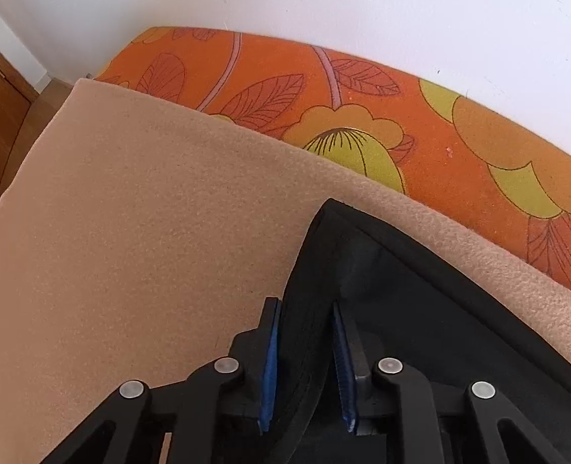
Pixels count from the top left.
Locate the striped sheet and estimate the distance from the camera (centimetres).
striped sheet not found
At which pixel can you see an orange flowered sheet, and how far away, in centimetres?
(x=400, y=113), 16 cm
